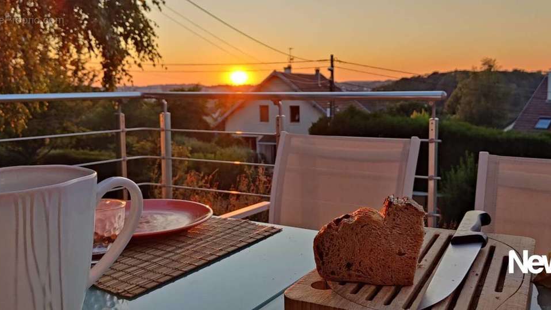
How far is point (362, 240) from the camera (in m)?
0.657
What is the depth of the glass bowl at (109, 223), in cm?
85.4
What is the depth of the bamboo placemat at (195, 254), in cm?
86.5
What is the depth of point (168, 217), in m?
1.057
